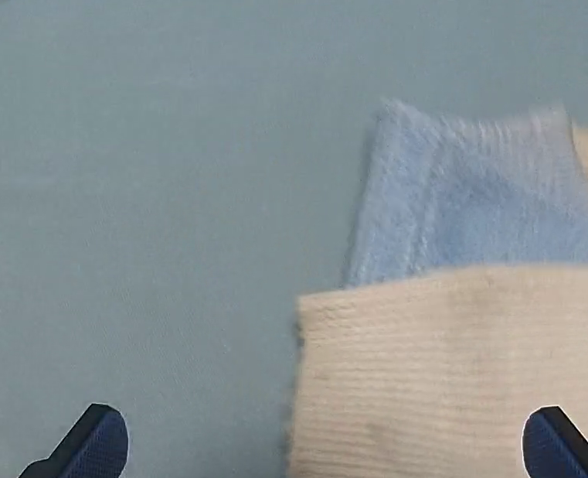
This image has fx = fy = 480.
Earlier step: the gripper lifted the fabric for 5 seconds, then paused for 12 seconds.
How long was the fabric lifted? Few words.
5 seconds
Does the gap between the lens and point x=568, y=440 exceed 6.5 in?
no
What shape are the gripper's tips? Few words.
Rounded at the ends
From this vantage point, how far off is the cream sweater at x=550, y=382, in inches?
8.2
What distance separates point x=243, y=271 from the camera, in inches?
10.2
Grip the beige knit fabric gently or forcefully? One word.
Gently
Am I right that point x=69, y=357 is closer to the camera than point x=406, y=446, or not?
no
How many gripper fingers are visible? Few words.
Two fingers
